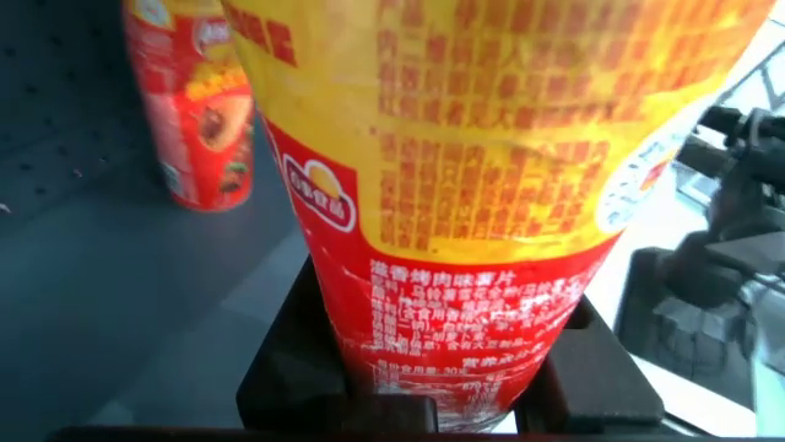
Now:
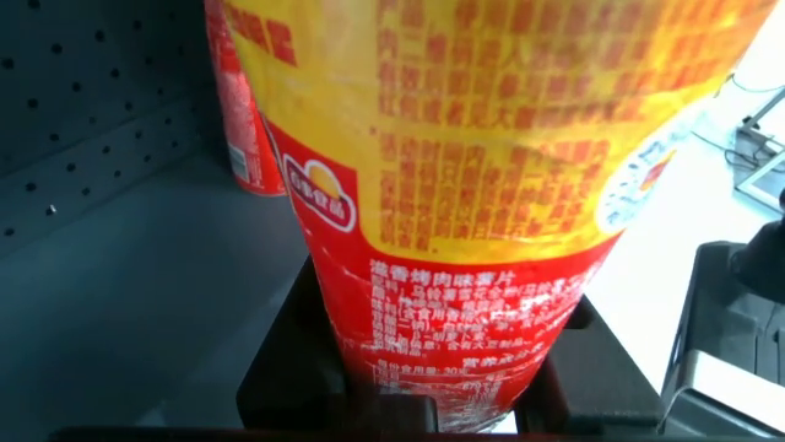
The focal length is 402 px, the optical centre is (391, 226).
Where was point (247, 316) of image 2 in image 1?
[177, 337]
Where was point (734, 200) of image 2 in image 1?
[676, 201]
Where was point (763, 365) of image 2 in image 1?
[681, 363]
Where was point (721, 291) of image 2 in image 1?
[650, 294]
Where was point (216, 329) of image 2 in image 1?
[144, 353]
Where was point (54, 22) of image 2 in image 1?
out of view
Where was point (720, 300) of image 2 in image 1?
[648, 303]
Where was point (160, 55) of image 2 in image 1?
[83, 71]
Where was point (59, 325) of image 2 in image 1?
out of view
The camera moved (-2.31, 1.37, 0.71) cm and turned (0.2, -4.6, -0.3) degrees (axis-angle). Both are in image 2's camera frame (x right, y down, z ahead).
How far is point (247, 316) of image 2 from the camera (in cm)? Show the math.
Match in image 1: (177, 337)
Lens distortion: small
Corrected for the turn = (177, 337) rotated by (-0.2, 4.6, 0.3) degrees = (216, 333)
Shift in x = 216 - 247 = -31 px
Pixels from centre = 216 - 391 = -175 px
Depth = (focal length * move right - pixels from centre * move ahead) / shift = (402 * (-2.31) - (-175) * 0.71) / (-31) = (-928.62 - (-124.25)) / (-31) = -804.37 / (-31) = 25.9 cm
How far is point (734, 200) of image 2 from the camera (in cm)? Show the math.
Match in image 1: (676, 201)
Lens distortion: small
Corrected for the turn = (676, 201) rotated by (-0.2, 4.6, 0.3) degrees = (728, 203)
Shift in x = 728 - 734 = -6 px, too small to triangulate
Estimated depth: about 179.0 cm
